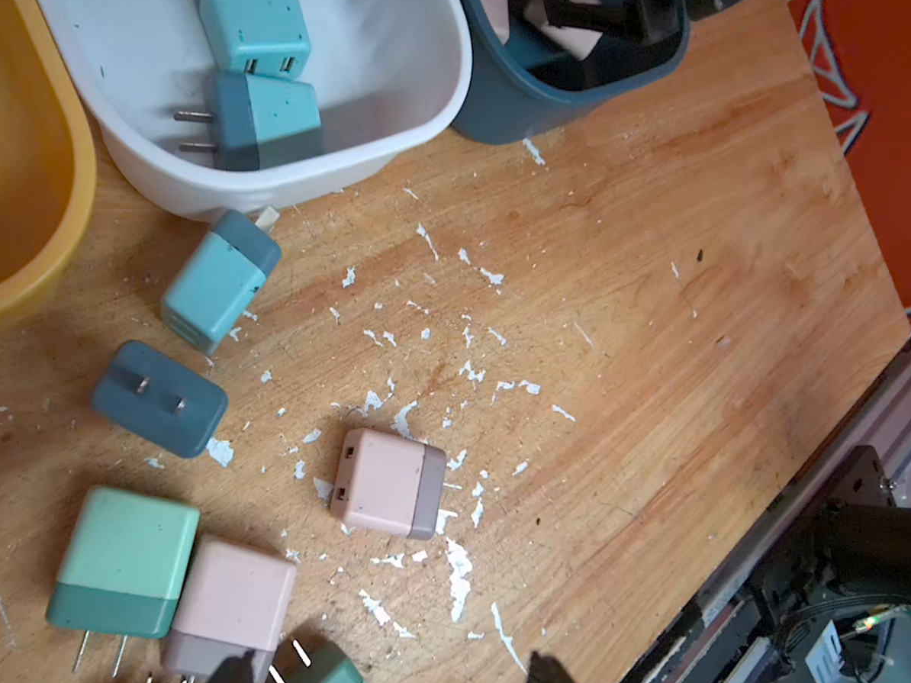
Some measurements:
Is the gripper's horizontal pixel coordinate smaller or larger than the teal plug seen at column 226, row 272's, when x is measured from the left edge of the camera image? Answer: Larger
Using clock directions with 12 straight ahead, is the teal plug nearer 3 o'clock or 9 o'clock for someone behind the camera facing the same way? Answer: 9 o'clock
